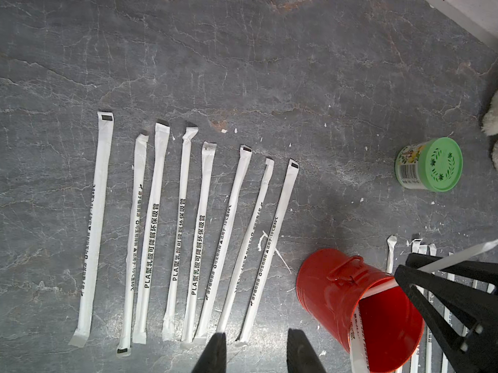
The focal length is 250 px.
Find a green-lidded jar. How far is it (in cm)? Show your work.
Position in the image: (431, 169)
Endpoints: (428, 141), (428, 190)
Size in pixels = 190 - 141 = 49 px
Physical size ≈ 6.1 cm
Distance from the camera = focal length · physical size / size in pixels = 250 · 6.1 / 49 = 31.1 cm
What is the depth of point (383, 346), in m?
0.270
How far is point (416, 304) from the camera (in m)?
0.206
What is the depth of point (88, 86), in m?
0.254
